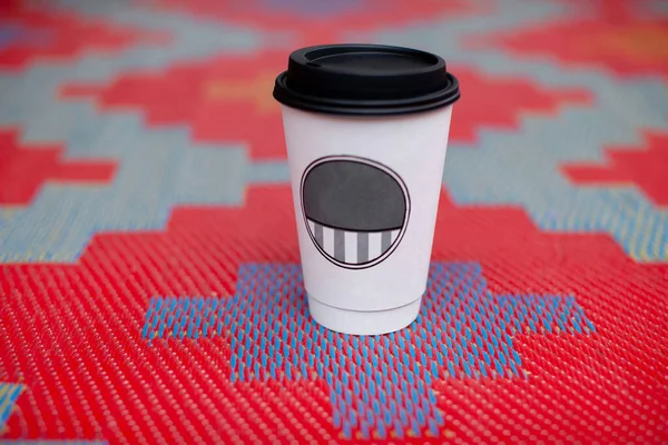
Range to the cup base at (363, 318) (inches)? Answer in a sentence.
The cup base at (363, 318) lies at roughly 21.2 in from the camera.
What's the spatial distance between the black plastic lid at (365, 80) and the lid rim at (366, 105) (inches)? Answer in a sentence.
The estimated distance from the lid rim at (366, 105) to the black plastic lid at (365, 80) is 0.5 in.
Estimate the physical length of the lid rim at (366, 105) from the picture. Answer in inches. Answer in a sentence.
At its longest, the lid rim at (366, 105) measures roughly 3.5 in.
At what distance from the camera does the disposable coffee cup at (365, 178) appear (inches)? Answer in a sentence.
The disposable coffee cup at (365, 178) is at a depth of 19.6 in.
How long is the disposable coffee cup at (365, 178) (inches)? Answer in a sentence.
End to end, the disposable coffee cup at (365, 178) spans about 5.9 in.
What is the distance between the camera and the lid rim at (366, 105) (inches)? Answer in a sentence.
The lid rim at (366, 105) is at a depth of 18.7 in.
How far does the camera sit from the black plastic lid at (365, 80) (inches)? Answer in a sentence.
The distance between the camera and the black plastic lid at (365, 80) comes out to 18.7 in.
